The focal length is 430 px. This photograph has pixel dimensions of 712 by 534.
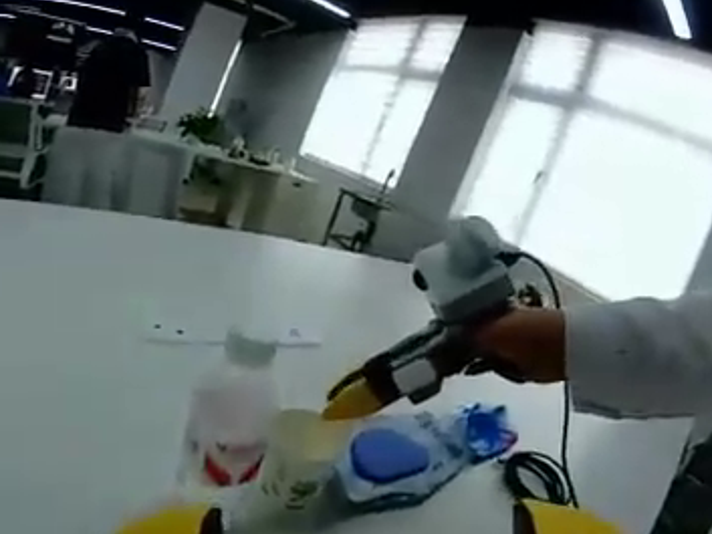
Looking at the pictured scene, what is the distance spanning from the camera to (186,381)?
1.495ft

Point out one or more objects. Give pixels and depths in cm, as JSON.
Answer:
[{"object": "blue-and-white wipes packet", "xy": [408, 450], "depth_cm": 46.8}]

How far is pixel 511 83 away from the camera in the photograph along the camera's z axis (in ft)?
9.448

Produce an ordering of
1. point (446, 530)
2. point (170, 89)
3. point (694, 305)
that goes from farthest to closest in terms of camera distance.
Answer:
point (170, 89)
point (446, 530)
point (694, 305)

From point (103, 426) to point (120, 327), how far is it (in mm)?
200

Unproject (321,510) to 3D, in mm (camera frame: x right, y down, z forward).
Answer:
(-33, 222, 343)

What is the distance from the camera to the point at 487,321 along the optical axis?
32.2 centimetres

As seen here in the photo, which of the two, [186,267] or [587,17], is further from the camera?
[587,17]

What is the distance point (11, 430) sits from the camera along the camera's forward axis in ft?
0.878

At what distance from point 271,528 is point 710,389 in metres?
0.382

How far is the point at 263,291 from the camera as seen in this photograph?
816 mm

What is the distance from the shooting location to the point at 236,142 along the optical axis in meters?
3.429

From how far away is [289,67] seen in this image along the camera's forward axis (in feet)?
17.646

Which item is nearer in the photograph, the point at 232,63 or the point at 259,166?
the point at 259,166

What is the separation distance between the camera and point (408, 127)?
3.650 m

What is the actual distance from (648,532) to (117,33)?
3.295m

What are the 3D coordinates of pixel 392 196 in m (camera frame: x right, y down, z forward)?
(0.306, -0.607, 3.598)

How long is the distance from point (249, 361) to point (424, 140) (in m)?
3.415
